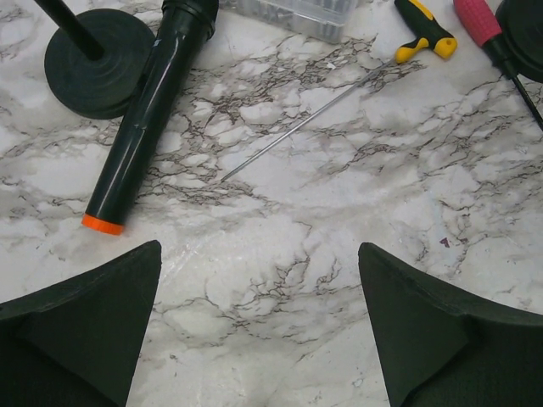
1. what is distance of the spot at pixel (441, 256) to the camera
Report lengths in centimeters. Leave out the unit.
28.9
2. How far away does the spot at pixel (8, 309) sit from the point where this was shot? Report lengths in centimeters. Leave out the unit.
7.6
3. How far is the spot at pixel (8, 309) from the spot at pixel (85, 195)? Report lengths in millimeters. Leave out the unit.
261
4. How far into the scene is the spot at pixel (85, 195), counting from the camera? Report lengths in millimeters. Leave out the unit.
308
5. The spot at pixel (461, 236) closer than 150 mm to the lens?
No
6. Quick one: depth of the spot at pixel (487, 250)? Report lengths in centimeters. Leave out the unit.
28.8
